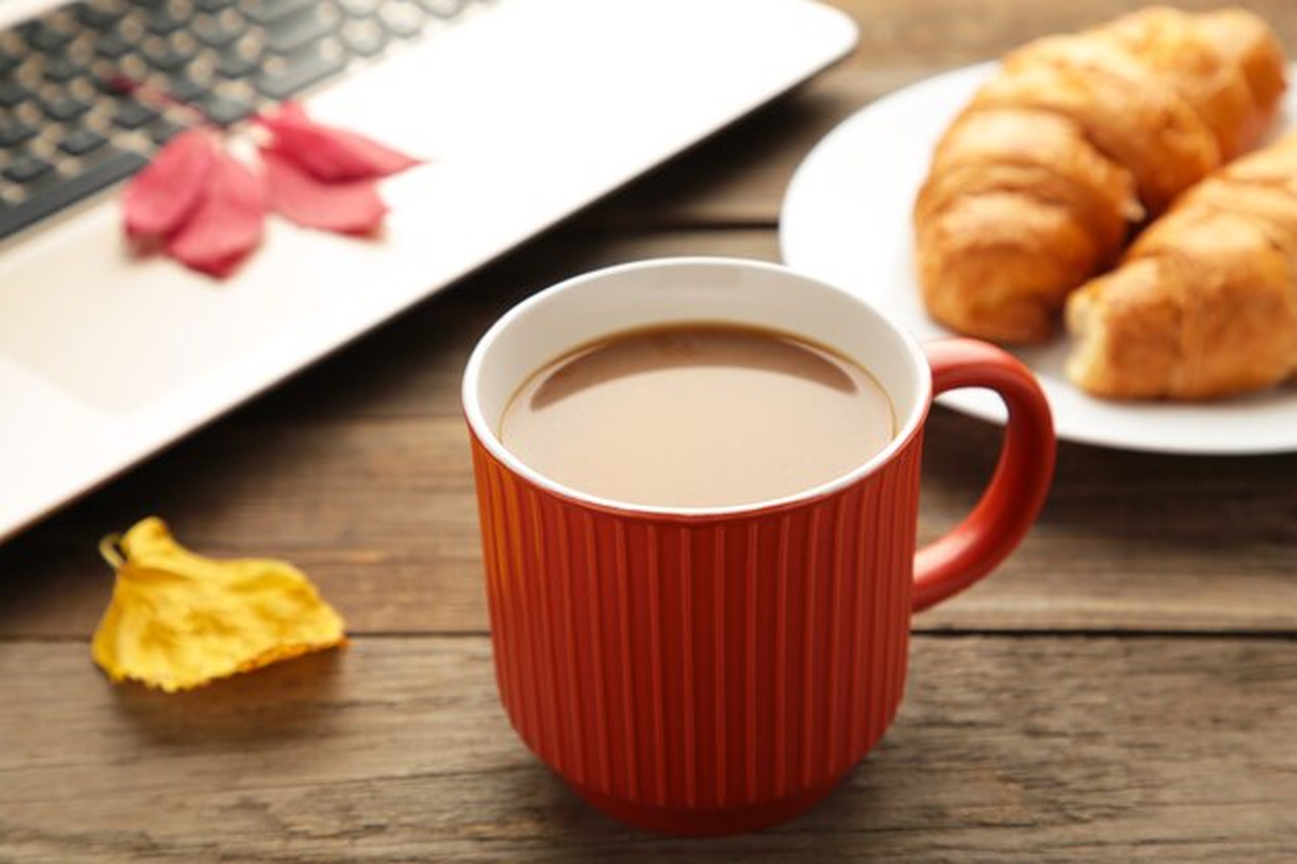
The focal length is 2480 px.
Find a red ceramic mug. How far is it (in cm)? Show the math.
Location: (726, 591)
Endpoints: (564, 778), (904, 334)
Size in pixels = √((904 - 564)² + (778 - 334)²) = 559 px
True size ≈ 10.2 cm
Distance = focal length · true size / size in pixels = 2480 · 10.2 / 559 = 45.3 cm
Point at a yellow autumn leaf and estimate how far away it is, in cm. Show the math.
Location: (204, 614)
Endpoints: (108, 610), (340, 620)
Size in pixels = √((340 - 108)² + (620 - 610)²) = 232 px
True size ≈ 5.0 cm
Distance = focal length · true size / size in pixels = 2480 · 5.0 / 232 = 53.4 cm
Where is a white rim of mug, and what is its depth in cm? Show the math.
Location: (693, 512)
Endpoints: (465, 392), (929, 400)
Size in pixels = √((929 - 465)² + (400 - 392)²) = 464 px
True size ≈ 8.3 cm
Distance = focal length · true size / size in pixels = 2480 · 8.3 / 464 = 44.4 cm
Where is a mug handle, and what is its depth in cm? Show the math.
Location: (1007, 477)
Endpoints: (966, 587), (1007, 355)
Size in pixels = √((1007 - 966)² + (587 - 355)²) = 236 px
True size ≈ 4.6 cm
Distance = focal length · true size / size in pixels = 2480 · 4.6 / 236 = 48.3 cm
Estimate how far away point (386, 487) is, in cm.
57.5
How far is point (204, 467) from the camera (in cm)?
58.0
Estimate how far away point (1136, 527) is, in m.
0.55
